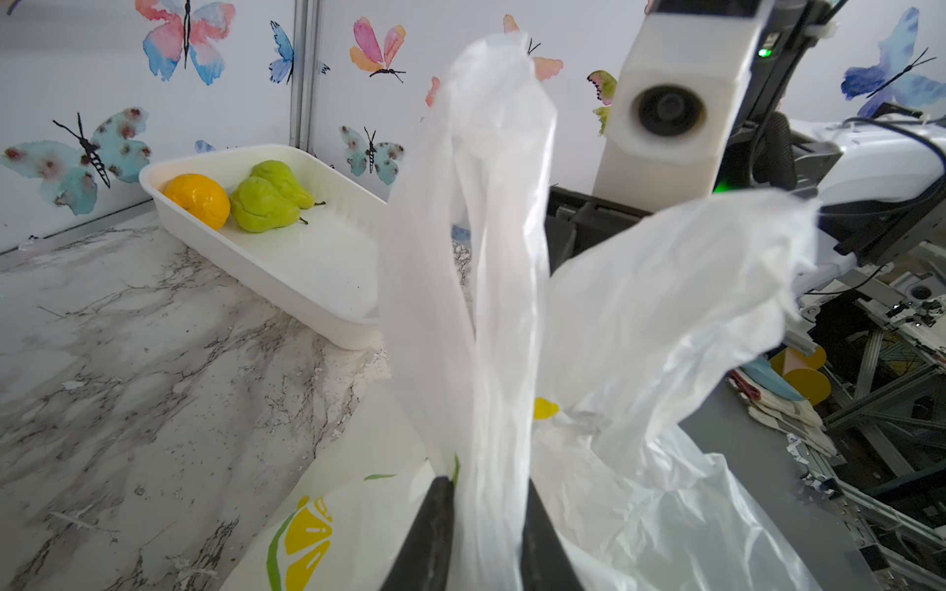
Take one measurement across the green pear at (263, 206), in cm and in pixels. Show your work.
Actual span ≈ 6.9 cm
Opposite edges: (244, 229), (278, 191)
Span in pixels = √((278 - 244)² + (229 - 191)²) = 51 px
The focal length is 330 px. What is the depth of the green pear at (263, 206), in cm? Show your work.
Distance = focal length · actual span / span in pixels = 330 · 6.9 / 51 = 44.6 cm
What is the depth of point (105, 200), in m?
0.430
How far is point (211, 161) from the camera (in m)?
0.465
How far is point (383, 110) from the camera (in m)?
0.679
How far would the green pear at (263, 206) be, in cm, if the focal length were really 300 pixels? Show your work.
Distance = focal length · actual span / span in pixels = 300 · 6.9 / 51 = 40.6 cm
